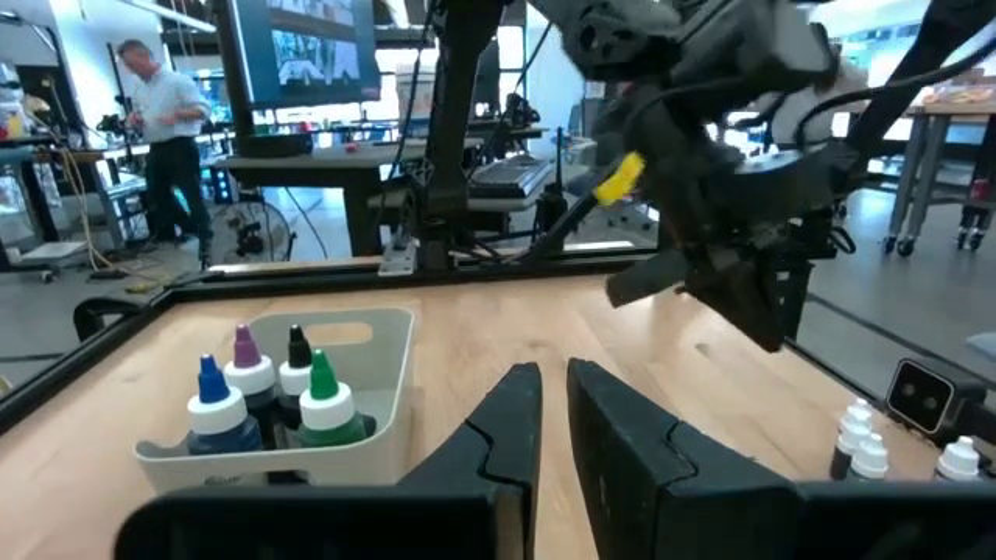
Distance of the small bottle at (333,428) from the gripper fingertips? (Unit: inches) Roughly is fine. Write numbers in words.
Eight inches.
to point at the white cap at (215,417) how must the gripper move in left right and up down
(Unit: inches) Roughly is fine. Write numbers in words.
Left: six inches and down: four inches.
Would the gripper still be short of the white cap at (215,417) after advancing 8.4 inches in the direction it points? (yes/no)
No.
